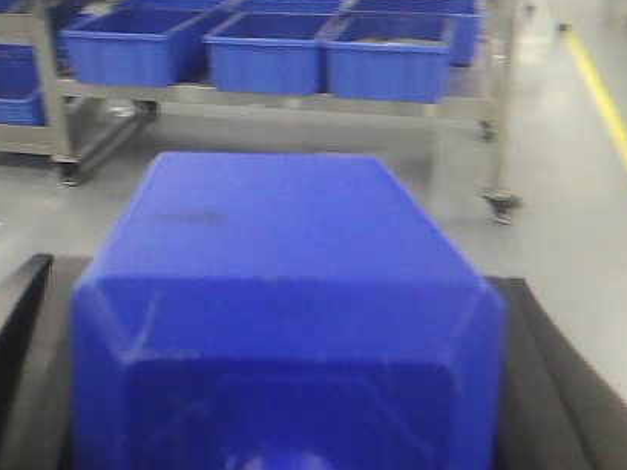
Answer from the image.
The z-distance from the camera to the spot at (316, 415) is 75 millimetres.
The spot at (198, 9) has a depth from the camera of 2650 millimetres.
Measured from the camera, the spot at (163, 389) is 72 millimetres away.
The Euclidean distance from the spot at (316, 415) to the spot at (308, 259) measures 17 millimetres.
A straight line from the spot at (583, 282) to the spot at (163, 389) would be 2153 millimetres long.
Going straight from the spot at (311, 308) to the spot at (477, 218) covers 2373 millimetres.
